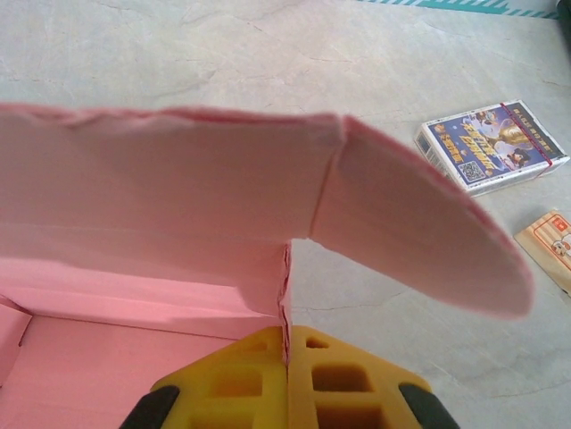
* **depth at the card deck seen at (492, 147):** 24.5 centimeters
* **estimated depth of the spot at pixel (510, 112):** 26.1 centimeters
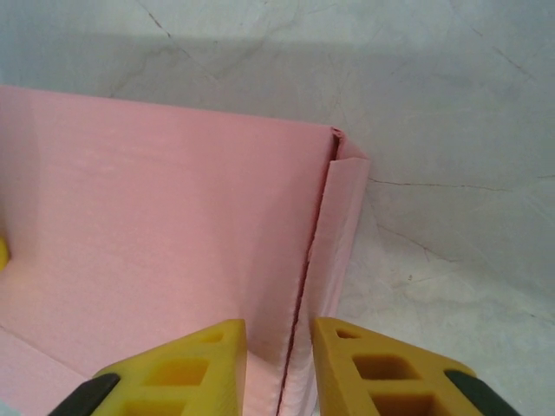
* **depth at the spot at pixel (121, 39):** 16.1 centimeters
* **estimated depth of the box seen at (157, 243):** 10.8 centimeters
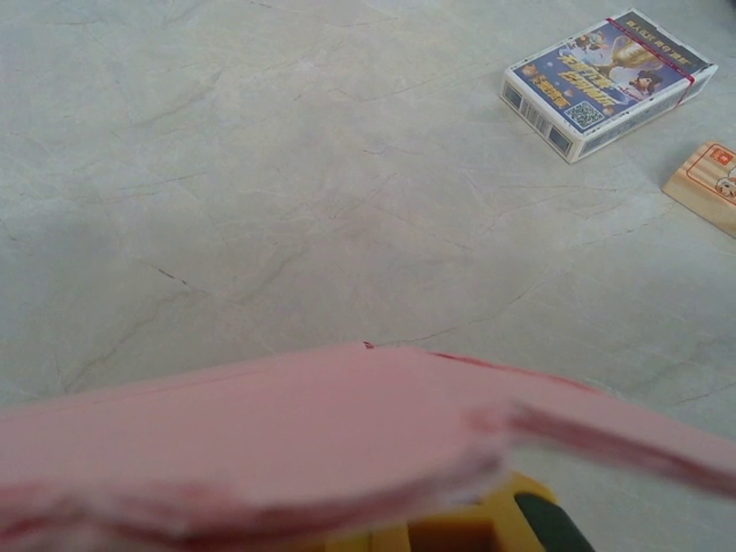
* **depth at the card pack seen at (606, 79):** 22.8 centimeters
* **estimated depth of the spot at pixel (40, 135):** 26.8 centimeters
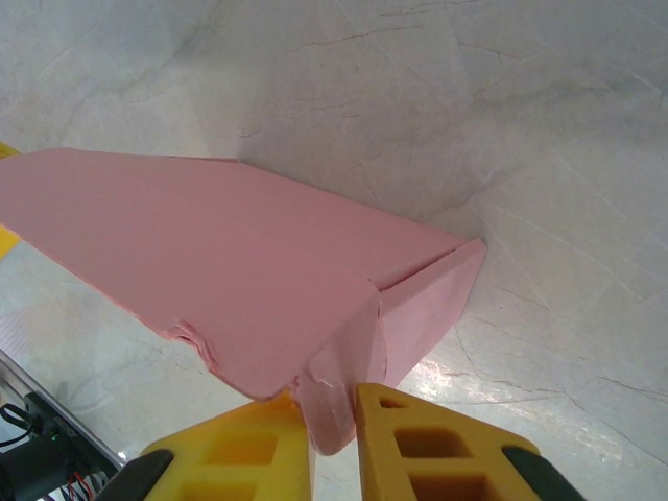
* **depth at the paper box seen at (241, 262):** 9.9 centimeters
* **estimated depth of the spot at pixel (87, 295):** 39.4 centimeters
